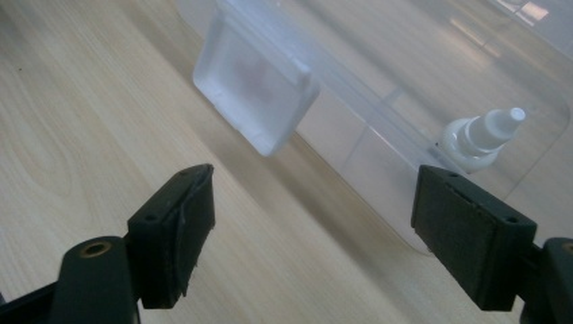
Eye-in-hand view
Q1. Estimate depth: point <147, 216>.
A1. ~6.7 cm

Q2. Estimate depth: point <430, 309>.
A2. ~18.3 cm

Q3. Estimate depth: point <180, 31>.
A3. ~24.5 cm

